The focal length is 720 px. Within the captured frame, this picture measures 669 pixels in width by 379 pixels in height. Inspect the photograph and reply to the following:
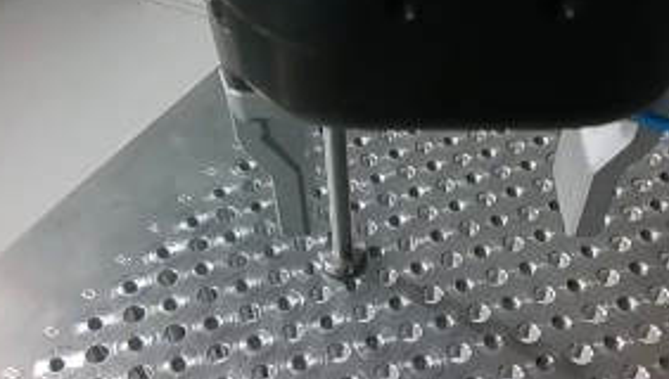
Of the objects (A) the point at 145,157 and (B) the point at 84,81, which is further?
(B) the point at 84,81

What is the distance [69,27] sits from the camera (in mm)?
1746

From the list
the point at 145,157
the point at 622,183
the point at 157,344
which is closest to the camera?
the point at 157,344

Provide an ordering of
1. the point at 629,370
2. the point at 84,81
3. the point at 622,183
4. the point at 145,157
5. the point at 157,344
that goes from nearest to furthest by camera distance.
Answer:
the point at 629,370 → the point at 157,344 → the point at 622,183 → the point at 145,157 → the point at 84,81

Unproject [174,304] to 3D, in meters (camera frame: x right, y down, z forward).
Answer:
(-0.063, 0.046, 0.293)

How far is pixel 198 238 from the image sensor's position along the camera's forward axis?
318mm

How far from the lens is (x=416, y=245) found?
1.010ft

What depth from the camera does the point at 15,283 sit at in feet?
1.002

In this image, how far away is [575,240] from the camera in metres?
0.303

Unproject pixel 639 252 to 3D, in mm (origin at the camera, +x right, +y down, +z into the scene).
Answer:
(128, 27, 297)

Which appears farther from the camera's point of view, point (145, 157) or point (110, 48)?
point (110, 48)

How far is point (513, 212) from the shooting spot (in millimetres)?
318

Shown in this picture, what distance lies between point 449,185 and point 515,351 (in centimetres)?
9.3

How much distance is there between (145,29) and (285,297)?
153.9 centimetres

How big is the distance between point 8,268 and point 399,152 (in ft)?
0.587

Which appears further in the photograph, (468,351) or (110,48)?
(110,48)

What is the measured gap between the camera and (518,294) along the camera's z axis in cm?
28.5

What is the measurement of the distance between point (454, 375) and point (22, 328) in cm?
16.7

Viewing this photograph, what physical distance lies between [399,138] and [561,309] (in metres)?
0.121

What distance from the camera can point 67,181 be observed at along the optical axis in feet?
4.517

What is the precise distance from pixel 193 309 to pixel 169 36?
1.491 m

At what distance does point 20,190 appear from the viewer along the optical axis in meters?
1.368

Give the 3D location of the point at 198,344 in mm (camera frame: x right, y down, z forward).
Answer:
(-51, 59, 278)
